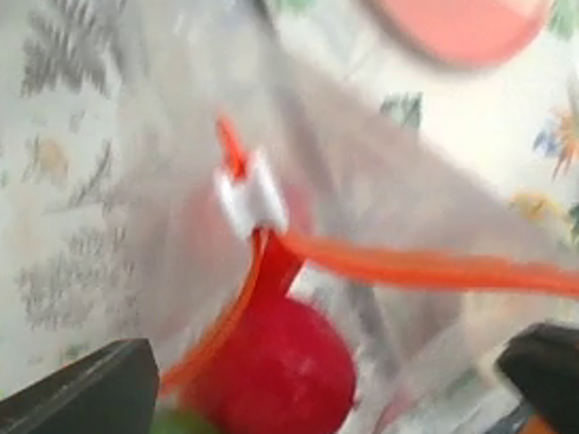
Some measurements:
How far are the spot at (569, 381) and the spot at (494, 418) from each other? Give it in cm. 41.7 centimeters or so.
How far are the spot at (250, 43) and the spot at (388, 432) from each other? Give it in cm. 25.2 centimeters or so.
How far are the spot at (37, 177) and the spot at (150, 179) from each other? Give it in cm. 5.4 centimeters or so.
Estimate the distance between the camera and the spot at (388, 432). Give it in cm. It's 51.9 centimeters away.
What's the depth to the spot at (164, 354)? Give it in cm. Roughly 42.1 centimeters from the viewpoint.
Say whether the spot at (569, 381) sits closer to the lens than the spot at (37, 177) does. Answer yes or no. yes
